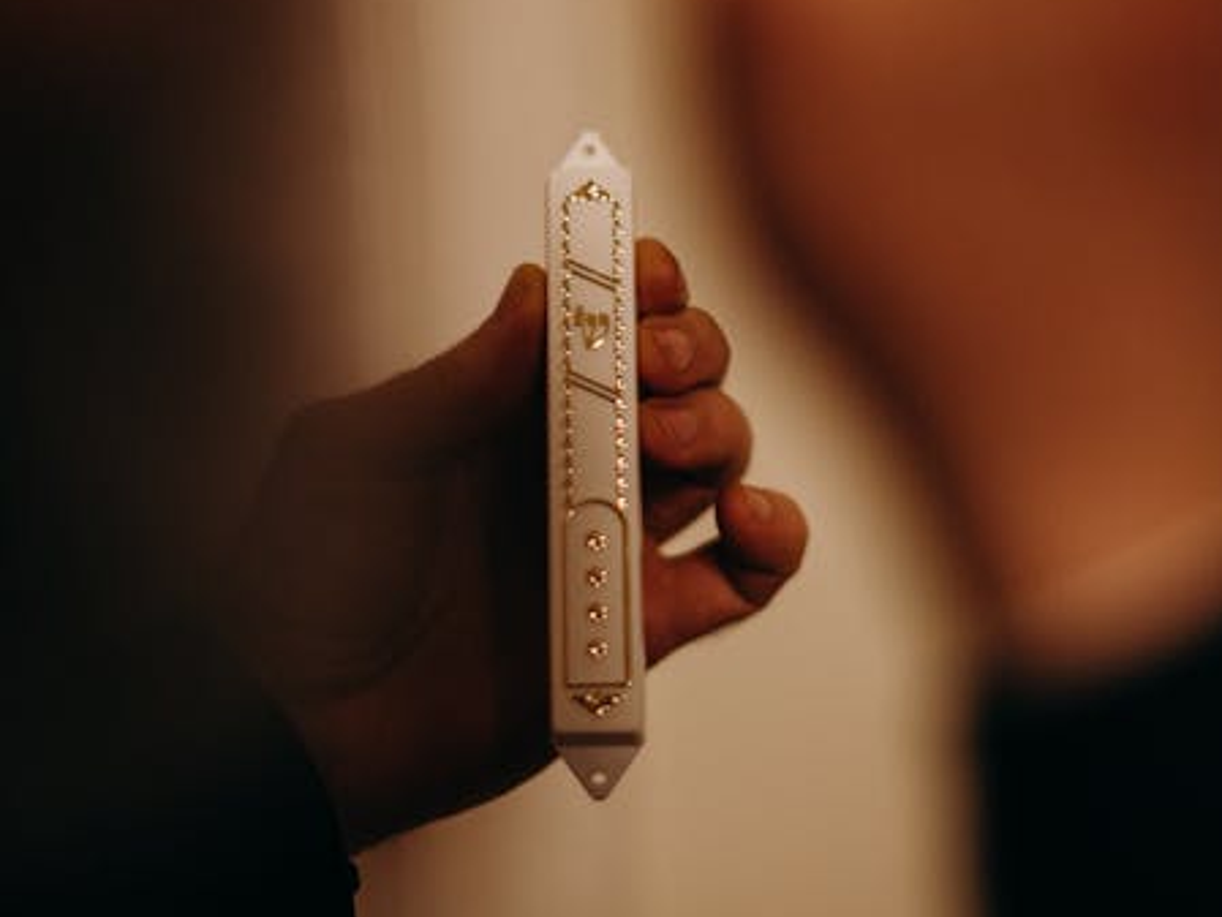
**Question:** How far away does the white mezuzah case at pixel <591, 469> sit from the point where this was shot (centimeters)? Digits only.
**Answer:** 44.3

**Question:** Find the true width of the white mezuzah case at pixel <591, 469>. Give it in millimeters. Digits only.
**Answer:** 20

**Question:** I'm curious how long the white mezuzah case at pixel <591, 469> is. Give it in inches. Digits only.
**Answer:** 5.9

